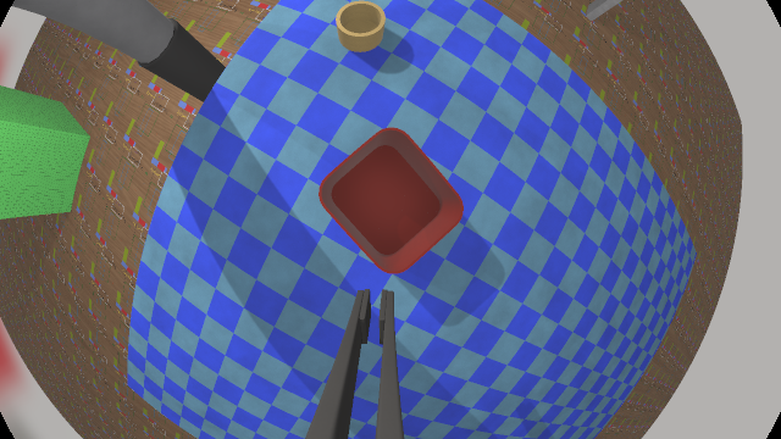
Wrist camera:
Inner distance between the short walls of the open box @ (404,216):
10.6 cm
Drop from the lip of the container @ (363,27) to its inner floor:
3.4 cm
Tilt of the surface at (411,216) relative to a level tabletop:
0 degrees
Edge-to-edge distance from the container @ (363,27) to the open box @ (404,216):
12.5 cm
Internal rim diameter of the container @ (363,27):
4.8 cm
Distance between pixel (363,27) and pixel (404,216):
25.1 cm
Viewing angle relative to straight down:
7 degrees
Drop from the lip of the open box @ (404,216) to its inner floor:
7.3 cm
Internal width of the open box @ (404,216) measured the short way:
9.5 cm
